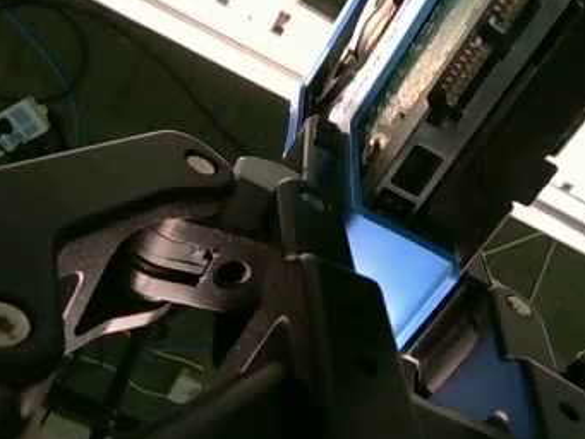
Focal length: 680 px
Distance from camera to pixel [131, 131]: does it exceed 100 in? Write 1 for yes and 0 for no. 0
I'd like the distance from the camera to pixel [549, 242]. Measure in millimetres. 1496 mm.
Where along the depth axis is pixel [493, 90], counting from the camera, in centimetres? Depth: 12.4 cm.
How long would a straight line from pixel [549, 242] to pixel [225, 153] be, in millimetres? Best guess: 743 mm.
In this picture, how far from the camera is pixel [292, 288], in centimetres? Maybe 9.5 cm.
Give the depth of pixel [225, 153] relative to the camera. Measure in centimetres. Roughly 142.0 cm from the viewpoint.
